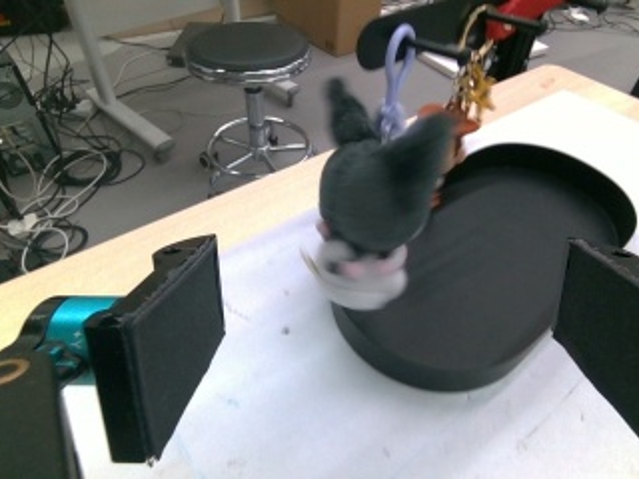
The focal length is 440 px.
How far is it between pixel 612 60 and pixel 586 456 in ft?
8.77

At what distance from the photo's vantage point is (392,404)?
0.27 meters

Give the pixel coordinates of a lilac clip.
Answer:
[396, 80]

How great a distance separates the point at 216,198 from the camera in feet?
1.39

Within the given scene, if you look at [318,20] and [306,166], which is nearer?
[306,166]

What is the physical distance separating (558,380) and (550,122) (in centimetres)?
35.5

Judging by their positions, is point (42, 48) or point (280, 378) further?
point (42, 48)

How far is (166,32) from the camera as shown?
223.7 centimetres

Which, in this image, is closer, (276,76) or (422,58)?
(276,76)

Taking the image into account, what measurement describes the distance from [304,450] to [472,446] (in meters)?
0.10

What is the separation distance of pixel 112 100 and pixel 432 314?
1.60 m

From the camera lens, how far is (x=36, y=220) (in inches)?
48.30

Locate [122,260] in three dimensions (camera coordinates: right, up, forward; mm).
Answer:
(-161, -17, 365)

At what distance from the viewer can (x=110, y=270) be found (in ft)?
1.17

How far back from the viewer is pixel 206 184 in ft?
4.59

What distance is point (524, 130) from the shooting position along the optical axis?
49.5 centimetres

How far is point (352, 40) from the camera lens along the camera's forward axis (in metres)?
2.12

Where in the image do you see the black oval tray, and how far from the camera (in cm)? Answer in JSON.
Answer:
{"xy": [522, 260], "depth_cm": 35.1}

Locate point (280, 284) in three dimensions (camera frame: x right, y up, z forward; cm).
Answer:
(-2.9, -3.4, 33.1)
